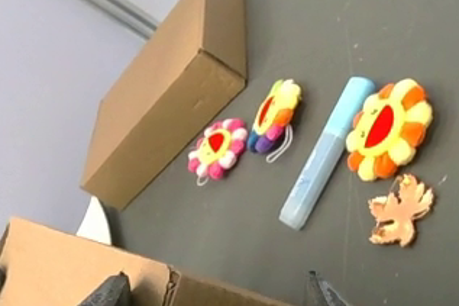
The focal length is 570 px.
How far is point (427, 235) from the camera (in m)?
0.32
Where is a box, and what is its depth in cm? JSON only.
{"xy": [187, 70], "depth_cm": 58.4}
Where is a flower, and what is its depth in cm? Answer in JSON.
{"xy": [223, 142], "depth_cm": 54.6}
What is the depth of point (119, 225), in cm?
73.1
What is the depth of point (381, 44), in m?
0.43
